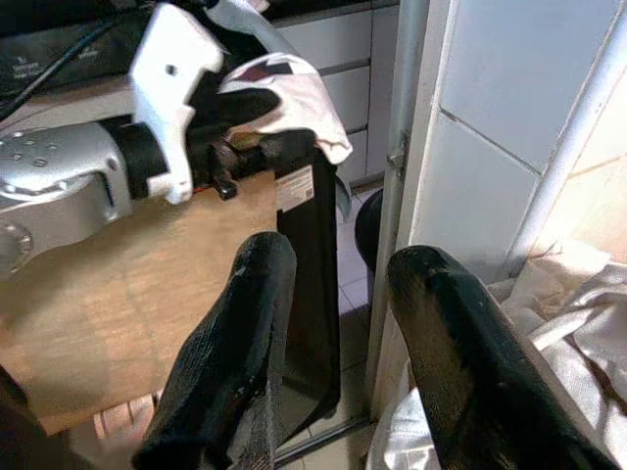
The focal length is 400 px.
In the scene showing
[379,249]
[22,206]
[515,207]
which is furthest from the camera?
[379,249]

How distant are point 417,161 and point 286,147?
0.13 metres

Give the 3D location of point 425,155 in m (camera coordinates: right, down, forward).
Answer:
(0.103, -0.069, 0.368)

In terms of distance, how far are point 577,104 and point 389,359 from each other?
0.46 metres

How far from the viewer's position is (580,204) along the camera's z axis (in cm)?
27.5

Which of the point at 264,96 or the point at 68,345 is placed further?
the point at 68,345

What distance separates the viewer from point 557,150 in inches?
9.70

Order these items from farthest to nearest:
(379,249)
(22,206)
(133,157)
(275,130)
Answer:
(379,249) → (275,130) → (133,157) → (22,206)

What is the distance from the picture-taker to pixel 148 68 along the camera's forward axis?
234 mm

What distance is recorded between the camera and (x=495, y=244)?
323 mm

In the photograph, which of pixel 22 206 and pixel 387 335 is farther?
pixel 387 335

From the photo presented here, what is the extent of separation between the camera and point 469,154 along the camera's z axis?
0.32 m

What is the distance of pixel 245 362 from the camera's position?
0.06 metres

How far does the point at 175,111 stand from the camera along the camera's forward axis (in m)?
0.24

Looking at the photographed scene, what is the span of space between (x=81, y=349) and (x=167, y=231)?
0.17 meters

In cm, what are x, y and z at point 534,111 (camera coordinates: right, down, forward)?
(14.0, -7.6, 25.1)

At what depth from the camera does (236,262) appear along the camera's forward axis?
8.6 centimetres

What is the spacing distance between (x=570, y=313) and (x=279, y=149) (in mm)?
243

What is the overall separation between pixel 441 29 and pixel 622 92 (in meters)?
0.14

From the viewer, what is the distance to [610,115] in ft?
0.72

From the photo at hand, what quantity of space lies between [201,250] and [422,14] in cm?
29.3

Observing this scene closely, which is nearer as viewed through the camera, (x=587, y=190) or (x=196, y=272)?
(x=587, y=190)

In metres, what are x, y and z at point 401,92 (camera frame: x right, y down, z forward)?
(0.078, -0.126, 0.361)
